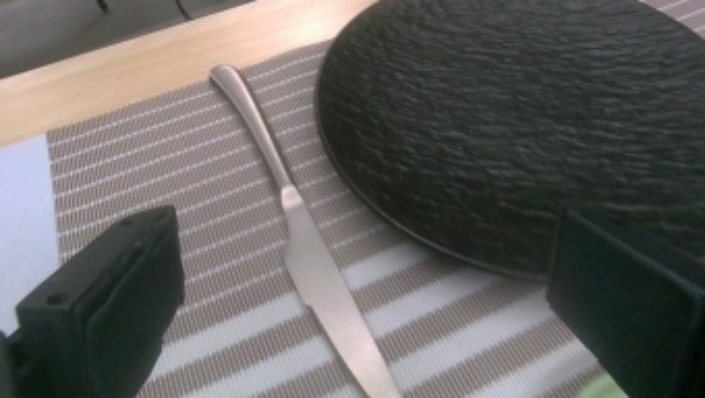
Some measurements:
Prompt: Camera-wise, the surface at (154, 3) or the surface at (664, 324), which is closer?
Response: The surface at (664, 324)

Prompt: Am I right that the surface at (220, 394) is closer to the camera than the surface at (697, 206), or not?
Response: Yep

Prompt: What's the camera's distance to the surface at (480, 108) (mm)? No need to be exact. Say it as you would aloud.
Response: Two hundred thirty-seven millimetres

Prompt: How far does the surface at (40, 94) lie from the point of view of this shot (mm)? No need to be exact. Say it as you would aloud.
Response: Two hundred ninety-seven millimetres

